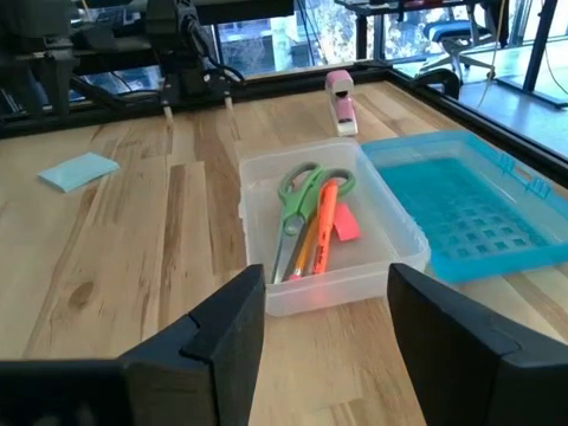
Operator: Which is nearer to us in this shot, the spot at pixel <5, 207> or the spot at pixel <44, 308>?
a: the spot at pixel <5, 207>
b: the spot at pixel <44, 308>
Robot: b
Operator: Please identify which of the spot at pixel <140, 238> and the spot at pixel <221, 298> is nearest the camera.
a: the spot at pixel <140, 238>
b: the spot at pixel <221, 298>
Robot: b
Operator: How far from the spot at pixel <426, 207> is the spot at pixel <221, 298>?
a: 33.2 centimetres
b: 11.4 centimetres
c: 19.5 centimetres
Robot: a
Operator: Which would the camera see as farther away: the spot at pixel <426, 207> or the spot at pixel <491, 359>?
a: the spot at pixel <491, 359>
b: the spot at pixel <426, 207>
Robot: b
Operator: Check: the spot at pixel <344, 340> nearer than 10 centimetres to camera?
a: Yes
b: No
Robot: b
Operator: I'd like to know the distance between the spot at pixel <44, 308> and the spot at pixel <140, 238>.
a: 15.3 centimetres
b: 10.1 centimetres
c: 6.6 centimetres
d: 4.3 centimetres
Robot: b
